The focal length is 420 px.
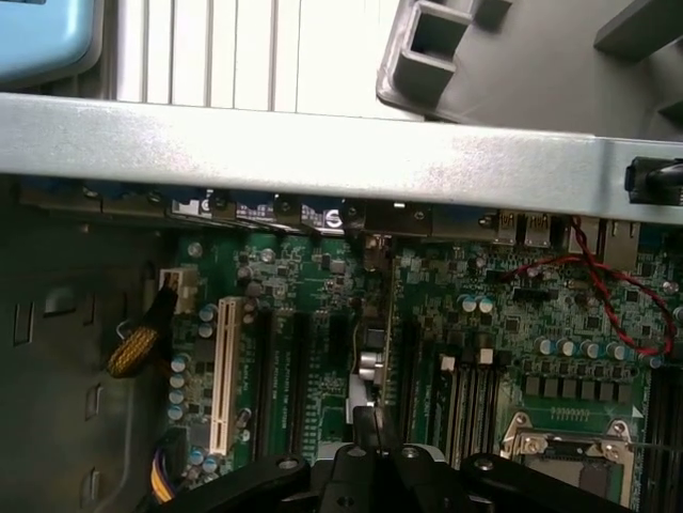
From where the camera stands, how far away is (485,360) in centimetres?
22.1

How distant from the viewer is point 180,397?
234 millimetres

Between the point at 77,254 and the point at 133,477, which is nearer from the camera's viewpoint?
the point at 77,254

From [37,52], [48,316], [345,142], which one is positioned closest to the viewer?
[345,142]

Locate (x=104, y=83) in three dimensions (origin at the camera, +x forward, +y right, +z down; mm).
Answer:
(254, -144, -108)

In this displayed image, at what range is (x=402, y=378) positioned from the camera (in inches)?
9.38

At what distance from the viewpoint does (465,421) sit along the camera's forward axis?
0.780ft

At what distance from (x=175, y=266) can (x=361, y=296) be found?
108 mm

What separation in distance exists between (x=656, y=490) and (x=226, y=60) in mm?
355

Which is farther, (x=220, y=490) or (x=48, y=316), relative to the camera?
(x=48, y=316)

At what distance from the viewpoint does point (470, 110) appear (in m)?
0.246

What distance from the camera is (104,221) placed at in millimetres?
172

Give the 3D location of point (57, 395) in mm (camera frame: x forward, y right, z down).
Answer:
(158, -108, 51)

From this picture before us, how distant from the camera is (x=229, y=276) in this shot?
0.240 m

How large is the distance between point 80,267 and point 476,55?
9.28 inches

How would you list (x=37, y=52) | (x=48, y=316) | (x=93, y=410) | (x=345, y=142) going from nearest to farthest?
1. (x=345, y=142)
2. (x=48, y=316)
3. (x=93, y=410)
4. (x=37, y=52)

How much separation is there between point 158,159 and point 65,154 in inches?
0.78

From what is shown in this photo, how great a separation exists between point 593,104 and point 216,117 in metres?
0.244

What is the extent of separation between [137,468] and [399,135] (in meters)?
0.228

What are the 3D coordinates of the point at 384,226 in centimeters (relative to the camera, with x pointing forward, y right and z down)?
(12.7, 1.3, -1.1)

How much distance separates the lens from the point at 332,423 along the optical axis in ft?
0.794

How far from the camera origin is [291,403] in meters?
0.241

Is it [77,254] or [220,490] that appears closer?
[220,490]
